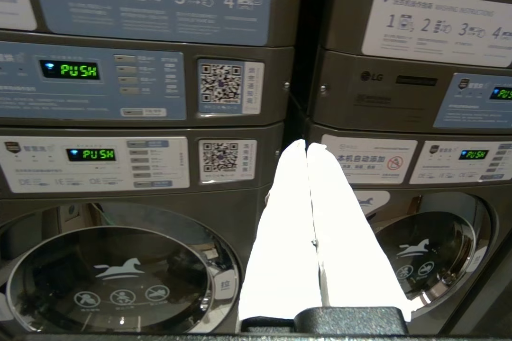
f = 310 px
<question>Give the matt white label's coordinates in the camera frame, in mm, with axes x right, y down, z forward.</question>
<answer>(279, -229, 493)</answer>
